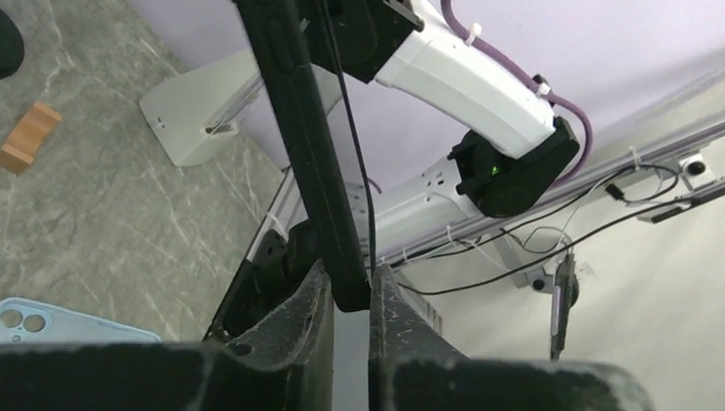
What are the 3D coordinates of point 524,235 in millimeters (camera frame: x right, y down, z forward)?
(341, 64, 891)

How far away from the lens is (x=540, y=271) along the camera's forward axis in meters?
0.867

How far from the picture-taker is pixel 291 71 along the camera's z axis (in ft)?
0.310

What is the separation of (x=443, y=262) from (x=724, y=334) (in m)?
0.951

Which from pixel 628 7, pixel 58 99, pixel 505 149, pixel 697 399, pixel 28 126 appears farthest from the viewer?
pixel 697 399

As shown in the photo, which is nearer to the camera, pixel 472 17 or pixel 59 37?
pixel 59 37

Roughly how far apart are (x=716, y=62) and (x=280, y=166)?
79.3 cm

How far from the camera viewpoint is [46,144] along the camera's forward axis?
46.8 cm

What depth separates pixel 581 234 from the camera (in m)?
0.898

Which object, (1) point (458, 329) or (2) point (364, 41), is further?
(1) point (458, 329)

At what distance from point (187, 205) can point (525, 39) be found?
58.5 centimetres

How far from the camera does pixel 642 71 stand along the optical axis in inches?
28.66

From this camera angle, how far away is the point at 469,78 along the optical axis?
339 millimetres

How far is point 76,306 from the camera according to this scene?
42.0cm

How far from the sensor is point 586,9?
673 mm

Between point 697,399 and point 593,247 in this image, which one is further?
point 697,399

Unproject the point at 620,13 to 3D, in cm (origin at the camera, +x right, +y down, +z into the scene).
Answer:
(41.2, -30.5, 67.5)

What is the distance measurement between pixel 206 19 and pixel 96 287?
46.4 centimetres

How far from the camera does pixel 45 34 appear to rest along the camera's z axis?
52.7 cm

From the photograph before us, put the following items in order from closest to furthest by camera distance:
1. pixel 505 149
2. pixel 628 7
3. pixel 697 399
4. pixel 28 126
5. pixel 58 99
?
pixel 505 149
pixel 28 126
pixel 58 99
pixel 628 7
pixel 697 399

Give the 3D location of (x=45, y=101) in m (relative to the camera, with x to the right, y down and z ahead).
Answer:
(-0.353, -0.116, 0.489)

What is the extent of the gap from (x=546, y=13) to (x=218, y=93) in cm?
51.6

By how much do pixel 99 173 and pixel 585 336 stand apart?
132.5 cm
